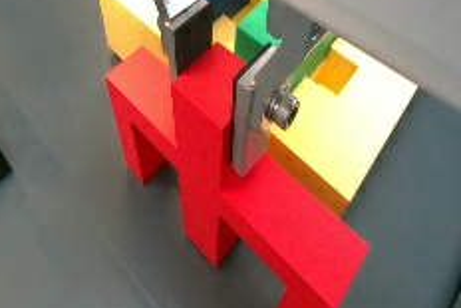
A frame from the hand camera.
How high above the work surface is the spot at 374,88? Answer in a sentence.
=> Relative to the work surface, the height of the spot at 374,88 is 55 millimetres.
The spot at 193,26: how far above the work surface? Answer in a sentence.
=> The spot at 193,26 is 110 millimetres above the work surface.
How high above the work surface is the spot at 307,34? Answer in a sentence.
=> The spot at 307,34 is 135 millimetres above the work surface.
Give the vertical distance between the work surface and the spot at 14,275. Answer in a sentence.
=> Measured up from the work surface, the spot at 14,275 is at 0 millimetres.
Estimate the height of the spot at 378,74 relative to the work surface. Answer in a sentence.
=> The spot at 378,74 is 55 millimetres above the work surface.
